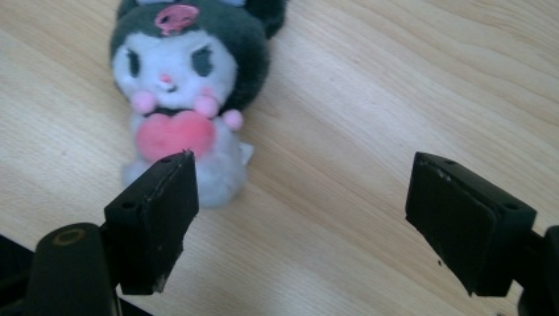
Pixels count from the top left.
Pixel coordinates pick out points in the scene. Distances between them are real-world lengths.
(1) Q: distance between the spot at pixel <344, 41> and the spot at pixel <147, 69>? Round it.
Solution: 12cm
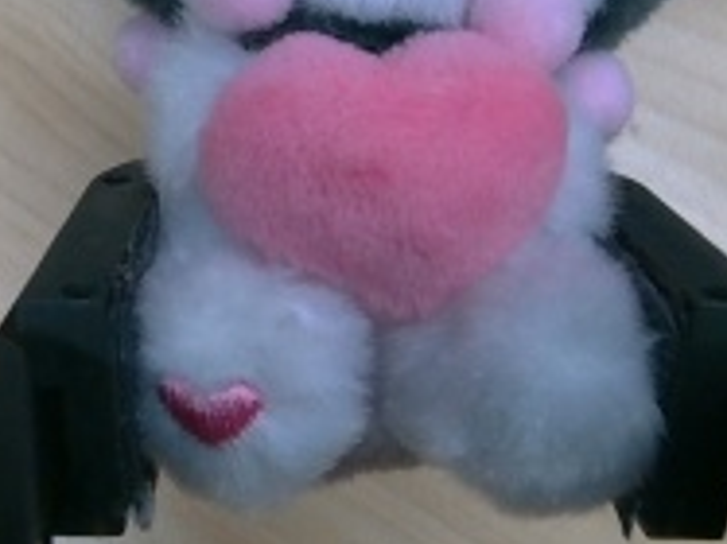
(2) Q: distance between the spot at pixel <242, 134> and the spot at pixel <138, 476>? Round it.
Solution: 3cm
